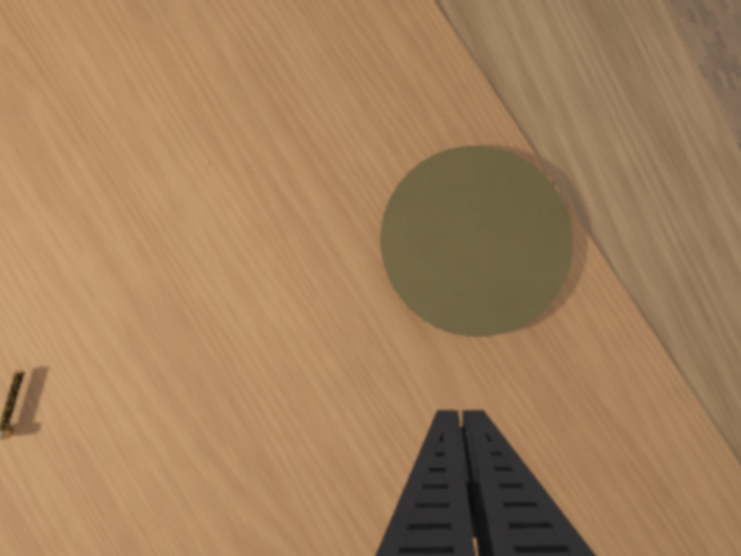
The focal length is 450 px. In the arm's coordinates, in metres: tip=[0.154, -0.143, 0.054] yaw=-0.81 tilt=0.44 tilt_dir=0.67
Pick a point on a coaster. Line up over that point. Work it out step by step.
Coaster: at (476, 241)
Going straight down, the gripper lands at: (428, 383)
Gap right in the image: about 0.023 m
Gap up in the image: about 0.068 m
Image right, in the arm's axes = (cos(yaw), sin(yaw)) = (cos(-0.81), sin(-0.81)) = (0.689, -0.724)
Image up, in the arm's axes = (-sin(yaw), cos(yaw)) = (0.724, 0.689)
Move = gap right * image right + gap up * image up = 0.023 * (0.689, -0.724) + 0.068 * (0.724, 0.689) = (0.065, 0.030) m
New position = tip + move = (0.154, -0.143) + (0.065, 0.030) = (0.219, -0.113) m
Distance to move = sqrt(0.065^2 + 0.030^2) = 0.072 m
Lined up before moving (within 0.02 m)? 0.072 >= 0.02, so no
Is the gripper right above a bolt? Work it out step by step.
Bolt: at (8, 409)
Going straight down, the gripper lands at: (428, 383)
Gap right in the image: about -0.184 m
Gap up in the image: about -0.008 m
Image right, in the arm's axes = (cos(yaw), sin(yaw)) = (cos(-0.81), sin(-0.81)) = (0.689, -0.724)
Image up, in the arm's axes = (-sin(yaw), cos(yaw)) = (0.724, 0.689)
Move = gap right * image right + gap up * image up = -0.184 * (0.689, -0.724) + (-0.008) * (0.724, 0.689) = (-0.133, 0.128) m
New position = tip + move = (0.154, -0.143) + (-0.133, 0.128) = (0.021, -0.015) m
Distance to move = sqrt((-0.133)^2 + 0.128^2) = 0.185 m
Lined up (within 0.02 m)? 0.185 >= 0.02, so no
